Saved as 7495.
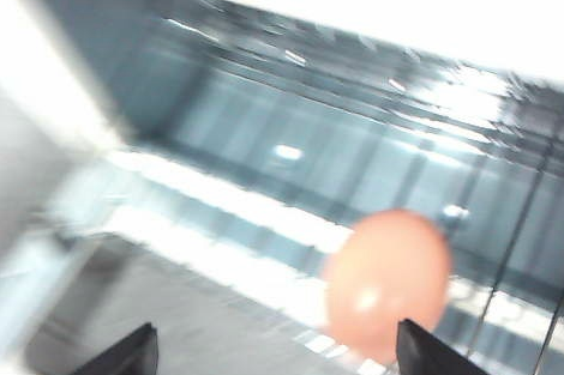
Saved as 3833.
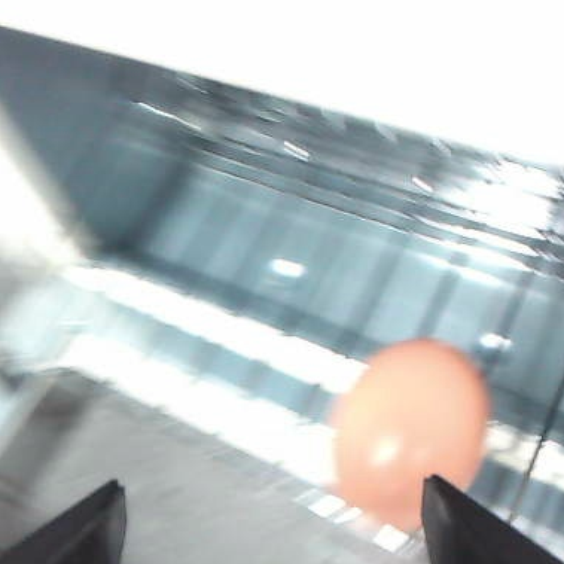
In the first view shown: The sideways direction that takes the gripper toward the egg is right.
